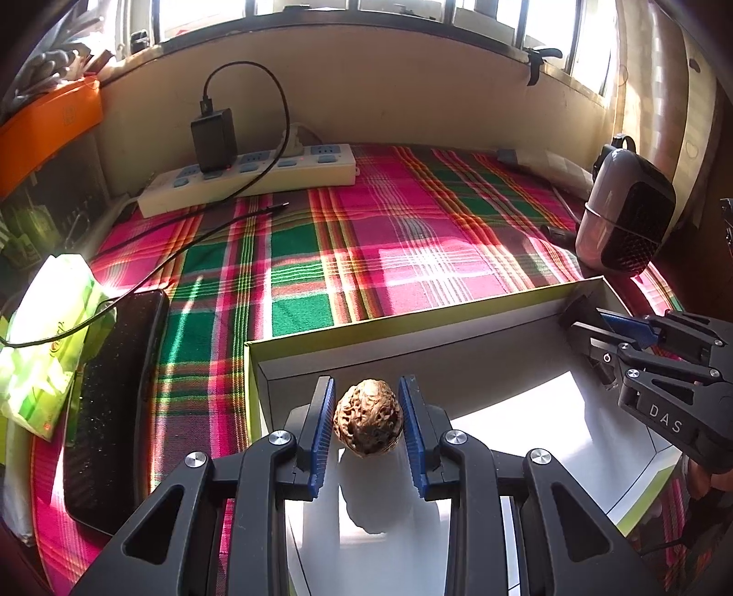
From where the picture was taken, point (499, 140) is about 390 mm away.
The nearer to the camera, of point (158, 476) and point (461, 216), is point (158, 476).
Measured point to point, point (424, 384) and point (499, 140) are 467 mm apart.
Of point (424, 384) and point (510, 127), the one with the larger depth is point (510, 127).
In the real scene, point (158, 476) and point (510, 127) are separated by 607 mm, point to point.
The distance between the camera and point (354, 208) comes out to 244 mm.
From the lens, point (604, 259) is about 198 mm away.
A string stretched from point (354, 208) to point (461, 216) would measure 103 mm.
